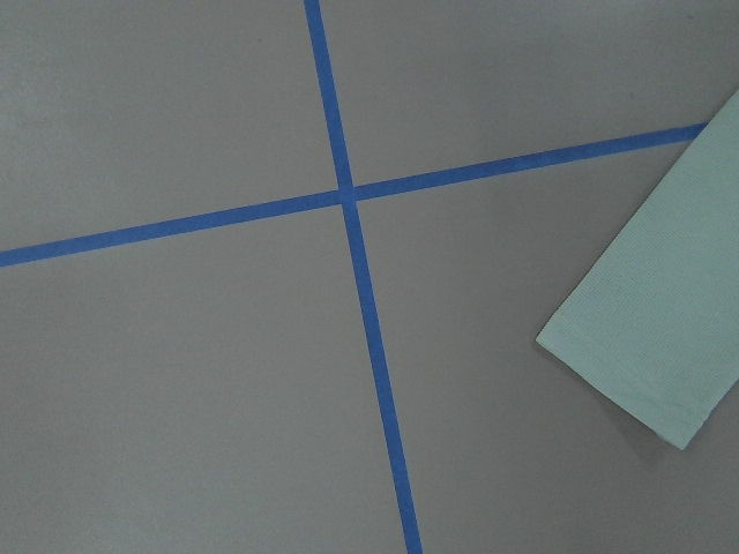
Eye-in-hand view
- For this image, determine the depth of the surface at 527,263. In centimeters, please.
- Approximately 36.6 centimeters.
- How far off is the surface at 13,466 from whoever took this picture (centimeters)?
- I'd say 35.0 centimeters.
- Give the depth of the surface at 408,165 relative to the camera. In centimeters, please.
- Approximately 36.4 centimeters.
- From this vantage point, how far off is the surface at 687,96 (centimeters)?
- It's about 37.3 centimeters away.
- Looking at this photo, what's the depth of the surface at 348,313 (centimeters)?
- 36.0 centimeters from the camera.
